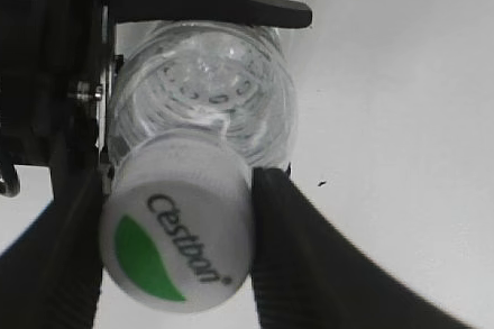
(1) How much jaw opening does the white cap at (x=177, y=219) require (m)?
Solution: 0.029 meters
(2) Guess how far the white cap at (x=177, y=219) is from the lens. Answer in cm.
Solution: 10.4 centimeters
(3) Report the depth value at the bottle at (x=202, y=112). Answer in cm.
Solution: 16.4 centimeters
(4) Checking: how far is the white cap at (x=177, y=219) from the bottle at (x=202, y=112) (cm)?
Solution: 6.3 centimeters
